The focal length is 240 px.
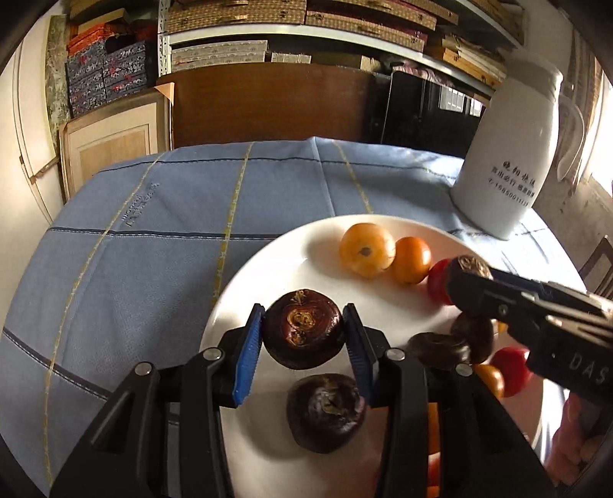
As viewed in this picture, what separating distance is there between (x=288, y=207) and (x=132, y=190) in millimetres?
227

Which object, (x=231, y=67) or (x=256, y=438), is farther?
(x=231, y=67)

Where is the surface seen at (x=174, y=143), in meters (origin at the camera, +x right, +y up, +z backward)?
(-0.531, 0.449, -0.791)

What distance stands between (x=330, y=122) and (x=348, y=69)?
0.832 ft

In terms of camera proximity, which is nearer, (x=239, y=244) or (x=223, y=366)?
(x=223, y=366)

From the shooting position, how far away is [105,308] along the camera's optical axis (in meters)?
0.144

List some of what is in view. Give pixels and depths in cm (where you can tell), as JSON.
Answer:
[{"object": "tall white jug", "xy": [505, 161]}, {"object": "dark brown water chestnut", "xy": [303, 329]}, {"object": "blue tablecloth", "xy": [191, 214], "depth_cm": 23.6}, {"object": "white plate", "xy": [268, 260], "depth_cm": 15.8}]

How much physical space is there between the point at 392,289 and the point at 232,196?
0.201m

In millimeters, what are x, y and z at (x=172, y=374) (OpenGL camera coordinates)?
(-49, -46, -70)

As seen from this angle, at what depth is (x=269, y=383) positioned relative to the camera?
12.3cm

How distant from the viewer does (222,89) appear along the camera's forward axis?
0.716 m

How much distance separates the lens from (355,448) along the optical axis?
0.321ft

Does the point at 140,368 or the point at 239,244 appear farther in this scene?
the point at 239,244

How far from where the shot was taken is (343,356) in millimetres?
144

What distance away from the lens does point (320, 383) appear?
0.361ft

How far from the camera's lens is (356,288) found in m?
0.181

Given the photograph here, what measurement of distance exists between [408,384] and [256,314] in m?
0.074

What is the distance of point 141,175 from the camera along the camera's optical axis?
0.948 ft
